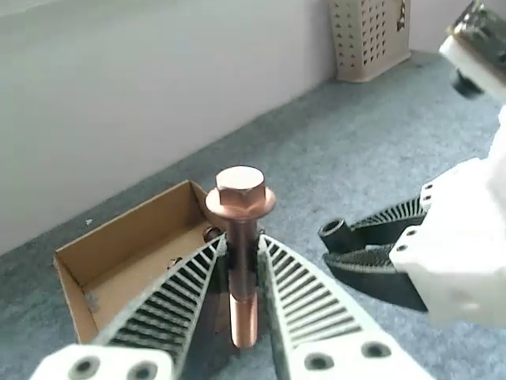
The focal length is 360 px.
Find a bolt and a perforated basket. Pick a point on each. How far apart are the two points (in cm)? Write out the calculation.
Bolt: pixel (240, 262), depth ≈ 11.7 cm
Perforated basket: pixel (371, 35), depth ≈ 58.5 cm
Difference across the image ≈ 34.0 cm
Depth difference = 58.5 − 11.7 = 46.8 cm
Total distance = √(difference across the image² + depth difference²) = √(34.0² + 46.8²) = 57.8 cm
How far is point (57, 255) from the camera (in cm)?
33.5
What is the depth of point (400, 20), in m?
0.609
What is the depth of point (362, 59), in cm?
59.7
